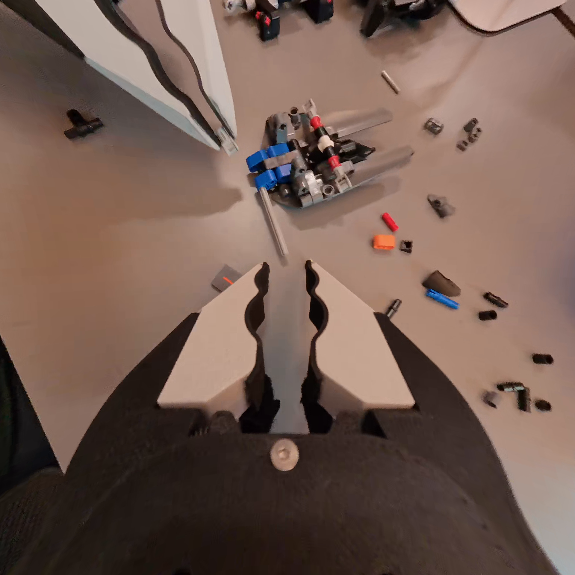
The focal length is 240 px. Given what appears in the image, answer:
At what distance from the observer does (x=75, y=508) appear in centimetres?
4.5

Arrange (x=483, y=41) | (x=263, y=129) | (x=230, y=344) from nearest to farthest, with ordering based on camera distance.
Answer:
1. (x=230, y=344)
2. (x=263, y=129)
3. (x=483, y=41)

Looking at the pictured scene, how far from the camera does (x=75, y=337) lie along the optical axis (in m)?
0.138

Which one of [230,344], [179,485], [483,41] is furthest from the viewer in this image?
[483,41]

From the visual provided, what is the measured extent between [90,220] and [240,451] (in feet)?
0.569

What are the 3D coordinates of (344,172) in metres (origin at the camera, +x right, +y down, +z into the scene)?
(0.037, -0.075, 0.159)

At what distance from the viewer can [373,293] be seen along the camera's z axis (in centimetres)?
17.0

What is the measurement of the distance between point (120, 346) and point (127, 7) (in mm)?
265

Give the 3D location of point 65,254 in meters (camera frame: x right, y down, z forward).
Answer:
(-0.136, -0.020, 0.147)

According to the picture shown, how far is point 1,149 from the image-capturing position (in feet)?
0.510

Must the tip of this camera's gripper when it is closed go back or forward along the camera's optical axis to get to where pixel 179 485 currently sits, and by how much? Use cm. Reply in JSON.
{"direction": "back", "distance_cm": 10.8}

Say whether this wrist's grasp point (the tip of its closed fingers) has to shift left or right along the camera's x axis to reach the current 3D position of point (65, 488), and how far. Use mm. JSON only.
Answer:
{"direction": "left", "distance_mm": 44}

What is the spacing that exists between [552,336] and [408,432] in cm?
21.0

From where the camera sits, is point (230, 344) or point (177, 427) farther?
point (230, 344)

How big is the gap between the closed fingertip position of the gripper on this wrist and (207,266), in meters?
0.053

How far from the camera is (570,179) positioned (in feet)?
0.719

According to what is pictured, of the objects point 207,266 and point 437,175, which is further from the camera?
point 437,175

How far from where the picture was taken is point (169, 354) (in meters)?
0.076

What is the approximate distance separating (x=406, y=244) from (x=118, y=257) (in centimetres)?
19.8

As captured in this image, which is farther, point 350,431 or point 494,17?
point 494,17

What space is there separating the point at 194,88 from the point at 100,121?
0.237 ft

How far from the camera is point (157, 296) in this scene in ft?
0.491

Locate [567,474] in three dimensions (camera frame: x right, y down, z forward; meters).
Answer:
(0.184, 0.122, 0.158)

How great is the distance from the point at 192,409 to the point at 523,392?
0.697ft

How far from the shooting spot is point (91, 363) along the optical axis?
0.137 meters

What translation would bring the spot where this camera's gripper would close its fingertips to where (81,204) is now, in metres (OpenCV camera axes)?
(-0.133, -0.038, 0.003)

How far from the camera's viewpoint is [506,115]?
0.227m
